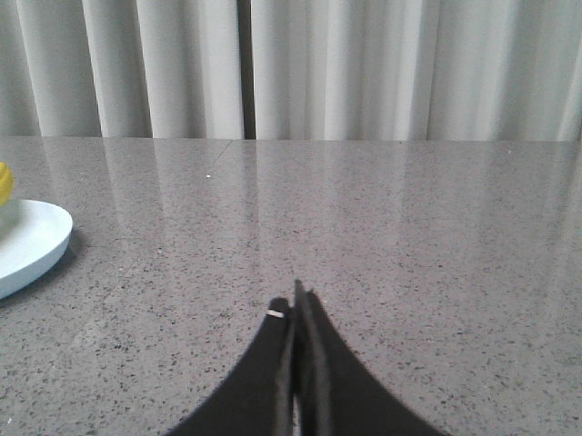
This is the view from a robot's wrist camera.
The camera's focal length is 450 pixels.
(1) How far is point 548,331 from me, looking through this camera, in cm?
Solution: 26.8 cm
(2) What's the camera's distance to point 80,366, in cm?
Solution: 24.4 cm
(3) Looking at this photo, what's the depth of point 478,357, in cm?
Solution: 24.8 cm
